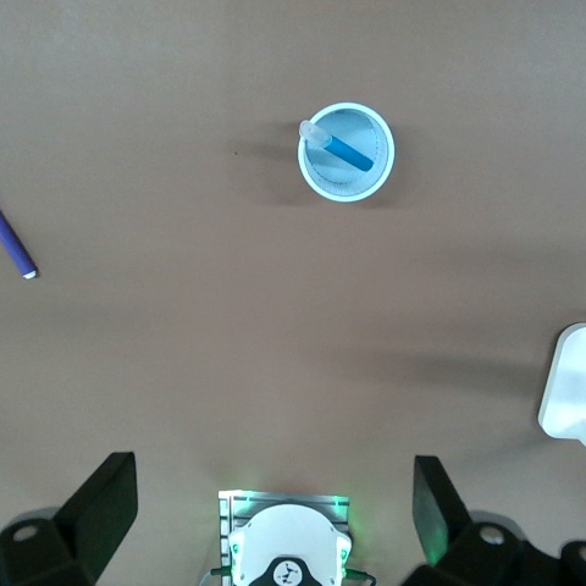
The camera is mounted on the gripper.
Is the gripper going to be short of the blue marker at (344,150) even after moving 20 centimeters in the direction it points? Write 1 for yes and 0 for no.
Answer: 1
How far left or right of the fingertips is the blue marker at (344,150), in cm?
Answer: 4.8 centimeters to the right
To aim at the blue marker at (344,150), must I shift up or down in what my camera sees?
Answer: up
